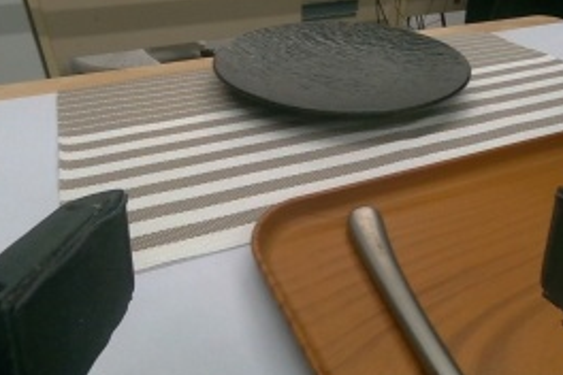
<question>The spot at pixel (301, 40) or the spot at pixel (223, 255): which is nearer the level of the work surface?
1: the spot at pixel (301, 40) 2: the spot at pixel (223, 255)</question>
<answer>2: the spot at pixel (223, 255)</answer>
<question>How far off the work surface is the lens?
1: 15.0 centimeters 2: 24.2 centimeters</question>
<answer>1: 15.0 centimeters</answer>
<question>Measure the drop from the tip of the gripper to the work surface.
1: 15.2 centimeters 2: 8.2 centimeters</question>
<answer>2: 8.2 centimeters</answer>
